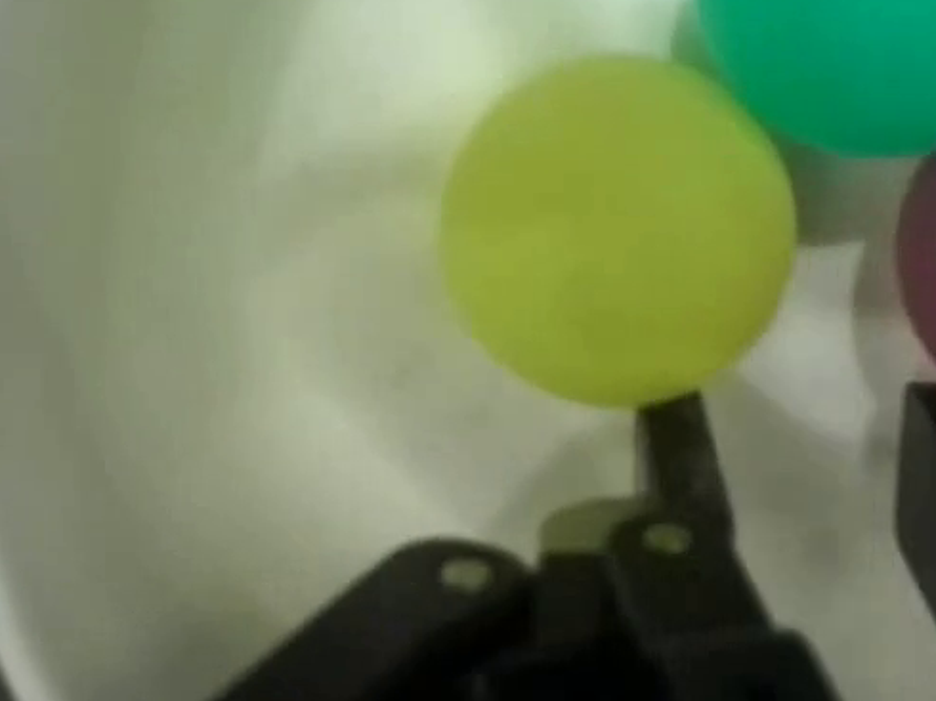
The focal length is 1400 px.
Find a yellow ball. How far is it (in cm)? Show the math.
Pixel: (621, 203)
Edges: (493, 356), (740, 109)
Apparent span = √((740 − 493)² + (356 − 109)²) = 349 px
True span ≈ 3.7 cm
Depth = focal length × true span / apparent span = 1400 × 3.7 / 349 = 14.8 cm
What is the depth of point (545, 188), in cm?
14.9
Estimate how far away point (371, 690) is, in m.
0.104
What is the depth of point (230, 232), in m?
0.156
